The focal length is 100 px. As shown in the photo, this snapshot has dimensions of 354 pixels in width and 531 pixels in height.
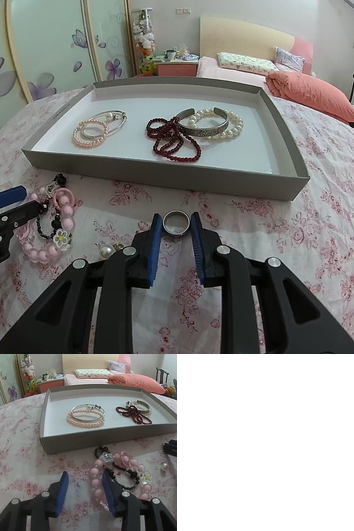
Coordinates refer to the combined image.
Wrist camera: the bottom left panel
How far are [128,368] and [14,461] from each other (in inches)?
102.88

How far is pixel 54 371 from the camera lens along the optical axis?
160.4cm

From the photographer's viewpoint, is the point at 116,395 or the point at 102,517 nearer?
the point at 102,517

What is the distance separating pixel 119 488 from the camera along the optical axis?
0.083 meters

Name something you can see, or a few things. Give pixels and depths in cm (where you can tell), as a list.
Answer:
- black bead string (119,472)
- pink pearl bracelet (85,419)
- grey tray (86,440): 14.2 cm
- pink floral cloth (1,474): 11.4 cm
- pearl earring (164,467): 12.6 cm
- pink bead bracelet (96,483)

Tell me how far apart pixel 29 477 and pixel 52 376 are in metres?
2.011

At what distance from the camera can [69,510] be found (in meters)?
0.096

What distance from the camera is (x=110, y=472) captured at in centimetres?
12.3

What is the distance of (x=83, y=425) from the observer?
18.6cm

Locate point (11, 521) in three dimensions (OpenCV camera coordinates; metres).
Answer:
(-0.049, 0.049, 0.037)

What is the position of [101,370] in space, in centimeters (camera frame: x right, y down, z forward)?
(24.8, -136.3, 162.9)

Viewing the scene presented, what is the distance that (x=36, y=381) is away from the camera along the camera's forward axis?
1491 millimetres

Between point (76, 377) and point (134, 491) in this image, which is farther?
point (76, 377)

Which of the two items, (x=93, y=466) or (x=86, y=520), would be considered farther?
(x=93, y=466)

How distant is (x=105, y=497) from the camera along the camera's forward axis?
10.4 cm

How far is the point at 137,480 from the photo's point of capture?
11.6cm

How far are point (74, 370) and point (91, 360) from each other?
391mm

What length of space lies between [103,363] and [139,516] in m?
2.357
